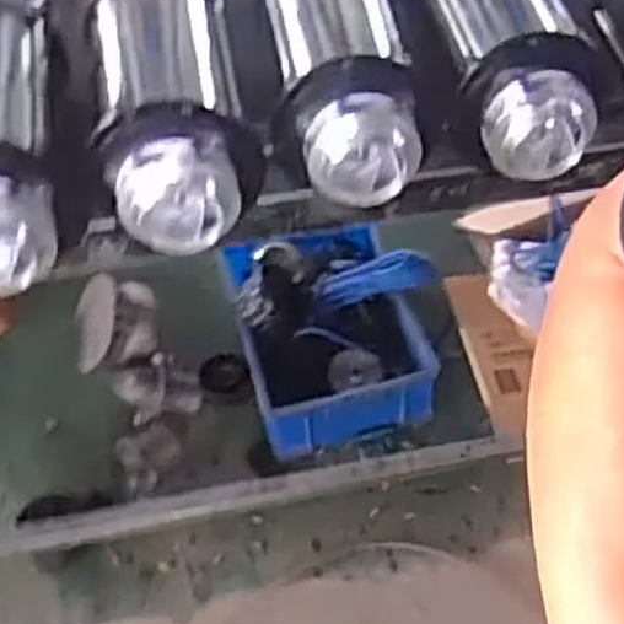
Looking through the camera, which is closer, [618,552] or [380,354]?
[618,552]

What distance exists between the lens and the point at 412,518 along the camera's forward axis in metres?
1.544

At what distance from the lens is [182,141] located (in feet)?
2.563

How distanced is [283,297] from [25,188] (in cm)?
91.9

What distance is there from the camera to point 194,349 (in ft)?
5.698

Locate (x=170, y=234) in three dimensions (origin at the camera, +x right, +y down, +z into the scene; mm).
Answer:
(-115, -63, 827)

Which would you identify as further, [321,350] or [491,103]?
[321,350]

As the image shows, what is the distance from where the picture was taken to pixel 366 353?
1652mm

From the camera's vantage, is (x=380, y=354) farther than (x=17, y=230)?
Yes

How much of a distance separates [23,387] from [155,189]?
111.5cm

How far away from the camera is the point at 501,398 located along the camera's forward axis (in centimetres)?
158.6

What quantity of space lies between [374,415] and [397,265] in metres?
0.267

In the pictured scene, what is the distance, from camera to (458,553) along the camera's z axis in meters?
1.518

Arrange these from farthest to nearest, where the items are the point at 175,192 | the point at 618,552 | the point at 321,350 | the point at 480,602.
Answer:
the point at 321,350 > the point at 480,602 > the point at 175,192 > the point at 618,552

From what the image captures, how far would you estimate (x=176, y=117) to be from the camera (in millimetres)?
781

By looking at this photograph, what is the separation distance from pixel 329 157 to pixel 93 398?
113.2 cm

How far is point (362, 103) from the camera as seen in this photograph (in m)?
0.796

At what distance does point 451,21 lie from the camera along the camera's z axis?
93.7 centimetres

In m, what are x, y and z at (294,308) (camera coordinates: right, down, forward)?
(-0.029, -0.003, 1.701)

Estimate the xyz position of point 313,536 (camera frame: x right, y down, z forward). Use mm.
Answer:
(3, 362, 1534)

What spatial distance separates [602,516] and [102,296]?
1.399 meters

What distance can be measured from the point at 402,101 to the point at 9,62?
0.380 metres

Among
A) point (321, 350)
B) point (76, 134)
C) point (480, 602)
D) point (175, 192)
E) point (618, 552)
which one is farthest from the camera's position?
point (321, 350)
